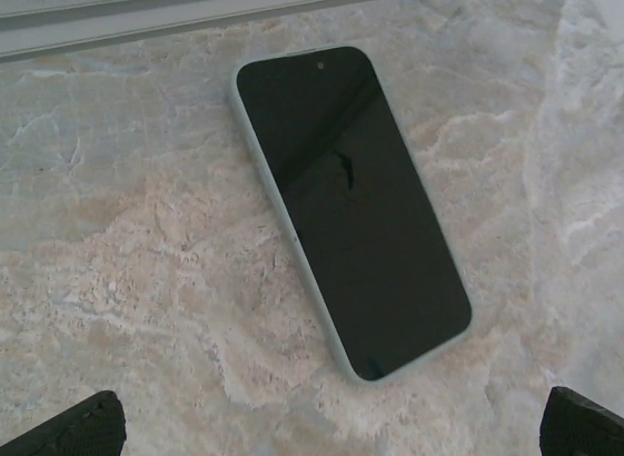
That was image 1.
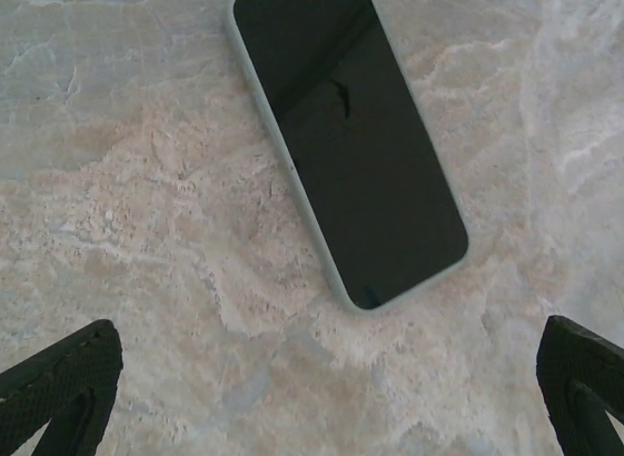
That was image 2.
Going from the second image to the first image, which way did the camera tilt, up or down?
up
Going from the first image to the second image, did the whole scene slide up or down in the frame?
up
